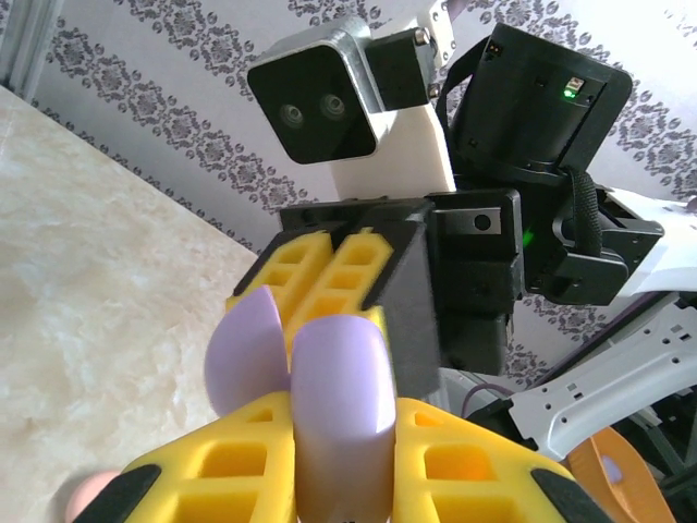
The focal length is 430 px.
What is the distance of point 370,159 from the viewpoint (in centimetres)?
17.1

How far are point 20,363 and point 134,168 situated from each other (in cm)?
43.2

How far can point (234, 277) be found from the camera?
588 mm

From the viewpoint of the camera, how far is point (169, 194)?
705 millimetres

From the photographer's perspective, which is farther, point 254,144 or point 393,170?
point 254,144

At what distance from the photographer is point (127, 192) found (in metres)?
0.580

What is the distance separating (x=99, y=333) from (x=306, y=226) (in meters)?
0.319

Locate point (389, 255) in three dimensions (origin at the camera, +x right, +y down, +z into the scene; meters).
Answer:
(0.014, -0.003, 0.127)

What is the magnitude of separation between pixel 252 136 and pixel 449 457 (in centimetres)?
64.1

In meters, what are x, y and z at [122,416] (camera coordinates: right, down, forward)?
(-0.183, 0.127, 0.356)

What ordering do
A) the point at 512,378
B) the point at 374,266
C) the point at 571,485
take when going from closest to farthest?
the point at 571,485 < the point at 374,266 < the point at 512,378

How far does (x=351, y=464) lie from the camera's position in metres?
0.072

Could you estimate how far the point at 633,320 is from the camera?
69.6 centimetres

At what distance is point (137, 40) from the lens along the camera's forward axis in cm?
60.4

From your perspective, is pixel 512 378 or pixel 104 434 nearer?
pixel 104 434

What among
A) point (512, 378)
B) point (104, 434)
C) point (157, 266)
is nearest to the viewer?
point (104, 434)

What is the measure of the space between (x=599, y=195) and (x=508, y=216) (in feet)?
0.541

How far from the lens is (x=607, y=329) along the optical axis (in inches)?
28.90

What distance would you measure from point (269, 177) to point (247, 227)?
9.6 centimetres

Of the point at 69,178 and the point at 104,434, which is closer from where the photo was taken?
the point at 104,434

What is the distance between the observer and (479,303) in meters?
0.158

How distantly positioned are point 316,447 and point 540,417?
42.6 cm

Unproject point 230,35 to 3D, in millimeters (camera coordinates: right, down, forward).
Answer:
(-154, -318, 589)
